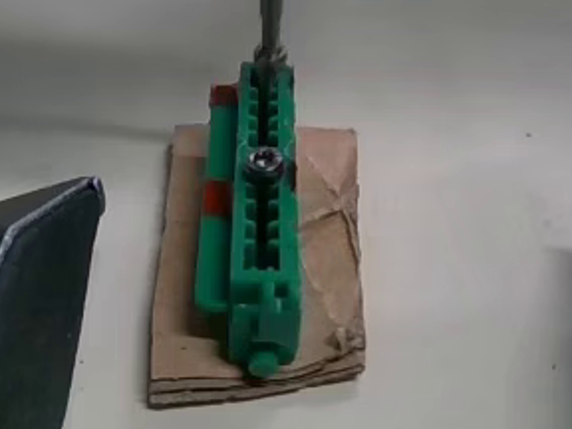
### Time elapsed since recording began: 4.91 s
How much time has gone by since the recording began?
4.91 s have gone by since the recording began.

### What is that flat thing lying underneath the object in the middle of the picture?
It is a piece of layered brown cardboard.

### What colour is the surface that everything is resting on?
The surface is a pale greyish white.

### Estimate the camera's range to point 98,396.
0.103 metres

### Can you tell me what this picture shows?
A long green plastic piece with red patches and a dark screw-like part on it sits on a stack of brown cardboard on a pale surface, with a metal rod at its far end and a dark gripper-like part at the left edge.

